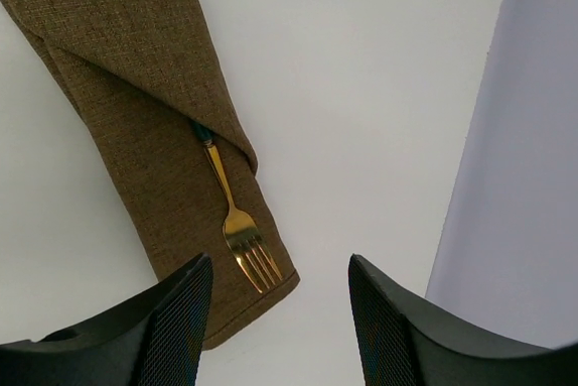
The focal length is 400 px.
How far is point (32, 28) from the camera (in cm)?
17.2
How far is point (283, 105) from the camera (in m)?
0.287
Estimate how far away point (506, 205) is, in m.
0.432
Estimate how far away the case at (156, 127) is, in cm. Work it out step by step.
True size ≈ 8.1 cm
Endpoints: (103, 159), (226, 87)
Size in pixels = √((226 - 103)² + (159 - 87)²) = 143 px
Distance = focal length · true size / size in pixels = 400 · 8.1 / 143 = 22.7 cm
